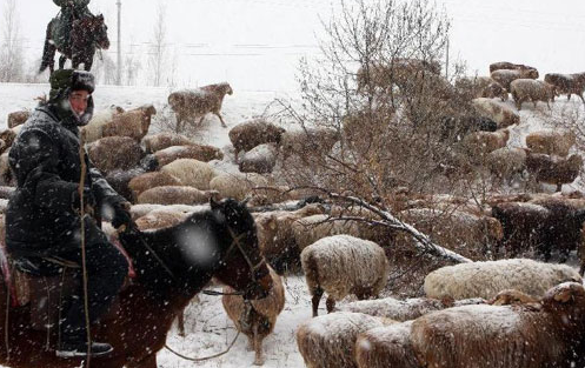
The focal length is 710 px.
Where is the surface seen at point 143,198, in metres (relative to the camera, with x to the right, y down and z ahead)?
(-2.84, 0.27, 13.48)

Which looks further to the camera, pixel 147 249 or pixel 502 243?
pixel 502 243

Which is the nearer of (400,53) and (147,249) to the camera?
(147,249)

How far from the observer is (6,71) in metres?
38.5

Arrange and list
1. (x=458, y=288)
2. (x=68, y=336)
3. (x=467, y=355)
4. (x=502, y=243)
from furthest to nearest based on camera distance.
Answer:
(x=502, y=243) → (x=458, y=288) → (x=467, y=355) → (x=68, y=336)

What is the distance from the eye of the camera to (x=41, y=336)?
4305mm

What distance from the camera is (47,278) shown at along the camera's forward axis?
4.24 metres

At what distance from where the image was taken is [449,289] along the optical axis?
790 cm

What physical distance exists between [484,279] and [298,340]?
8.28 feet

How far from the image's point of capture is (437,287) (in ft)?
26.3

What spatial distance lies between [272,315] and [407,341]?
2676 millimetres

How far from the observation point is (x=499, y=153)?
1782 centimetres

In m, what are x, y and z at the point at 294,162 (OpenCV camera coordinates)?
(0.05, -0.44, 14.91)

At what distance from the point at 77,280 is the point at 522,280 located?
5.24 m

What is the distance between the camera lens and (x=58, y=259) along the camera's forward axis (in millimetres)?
4243

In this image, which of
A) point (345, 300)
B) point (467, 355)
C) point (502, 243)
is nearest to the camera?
point (467, 355)

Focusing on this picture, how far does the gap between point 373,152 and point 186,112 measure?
10.4m

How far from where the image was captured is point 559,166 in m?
17.3

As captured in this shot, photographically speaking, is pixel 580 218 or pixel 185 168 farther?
pixel 185 168

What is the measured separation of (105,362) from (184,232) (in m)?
0.97

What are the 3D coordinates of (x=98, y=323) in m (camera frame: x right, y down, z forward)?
(-1.20, 0.86, 4.37)

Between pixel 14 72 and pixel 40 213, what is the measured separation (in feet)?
142

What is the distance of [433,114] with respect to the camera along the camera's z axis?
578 inches
